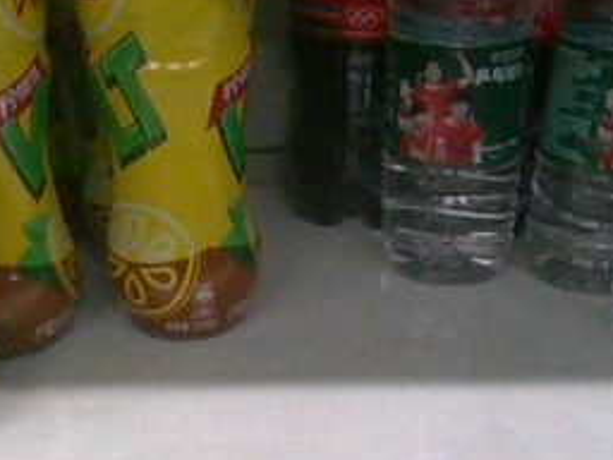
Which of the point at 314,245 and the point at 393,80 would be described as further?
the point at 314,245

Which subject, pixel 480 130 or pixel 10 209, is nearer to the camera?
pixel 10 209

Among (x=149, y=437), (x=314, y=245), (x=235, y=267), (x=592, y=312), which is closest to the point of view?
(x=149, y=437)

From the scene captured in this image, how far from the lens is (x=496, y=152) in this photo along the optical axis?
1.468ft

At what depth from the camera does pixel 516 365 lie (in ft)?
1.33

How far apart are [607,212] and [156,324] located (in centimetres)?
21.0

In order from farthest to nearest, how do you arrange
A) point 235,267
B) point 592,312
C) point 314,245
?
point 314,245 > point 592,312 > point 235,267

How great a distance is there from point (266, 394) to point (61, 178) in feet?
0.44

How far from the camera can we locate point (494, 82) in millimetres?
434

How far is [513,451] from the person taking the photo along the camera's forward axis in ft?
1.15

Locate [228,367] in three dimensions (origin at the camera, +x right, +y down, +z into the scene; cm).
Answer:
(-3.3, 5.8, 40.1)

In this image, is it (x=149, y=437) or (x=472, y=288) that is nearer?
(x=149, y=437)

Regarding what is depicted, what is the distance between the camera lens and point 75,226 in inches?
17.65

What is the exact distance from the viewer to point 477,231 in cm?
46.4

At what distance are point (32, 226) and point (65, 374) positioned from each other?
0.204ft

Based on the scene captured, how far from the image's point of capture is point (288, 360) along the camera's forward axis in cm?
40.8

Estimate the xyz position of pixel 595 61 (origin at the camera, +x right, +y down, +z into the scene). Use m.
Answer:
(0.125, -0.072, 0.431)

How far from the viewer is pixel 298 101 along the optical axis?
1.724 feet

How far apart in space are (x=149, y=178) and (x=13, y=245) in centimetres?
6.0

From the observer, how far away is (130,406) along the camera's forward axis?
375mm

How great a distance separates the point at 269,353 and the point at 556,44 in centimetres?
19.0

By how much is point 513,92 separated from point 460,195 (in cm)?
5.1

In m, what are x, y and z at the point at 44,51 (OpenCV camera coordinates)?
(-0.100, -0.067, 0.379)
